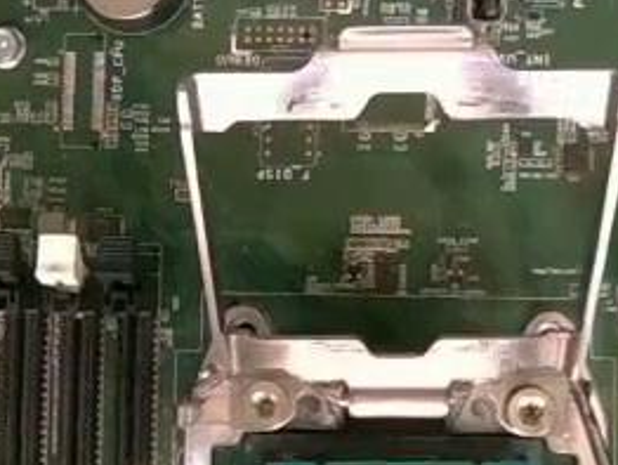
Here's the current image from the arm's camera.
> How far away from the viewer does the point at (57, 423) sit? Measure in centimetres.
17.1 centimeters
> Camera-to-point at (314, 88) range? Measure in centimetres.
12.6 centimeters
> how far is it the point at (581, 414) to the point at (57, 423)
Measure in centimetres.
9.3 centimeters
